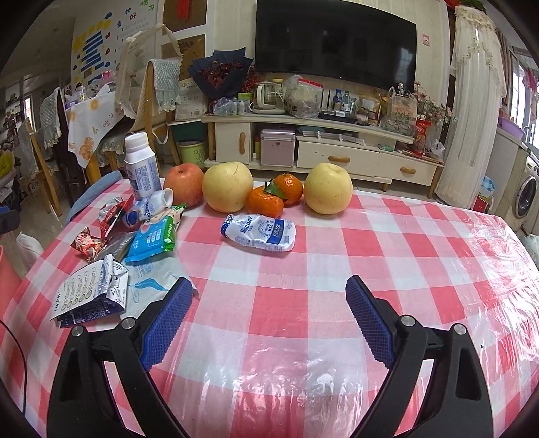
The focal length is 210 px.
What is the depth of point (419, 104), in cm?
109.3
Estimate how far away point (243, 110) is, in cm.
117.0
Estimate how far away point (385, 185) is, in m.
1.350
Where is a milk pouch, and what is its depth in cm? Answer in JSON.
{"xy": [259, 232], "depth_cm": 25.4}
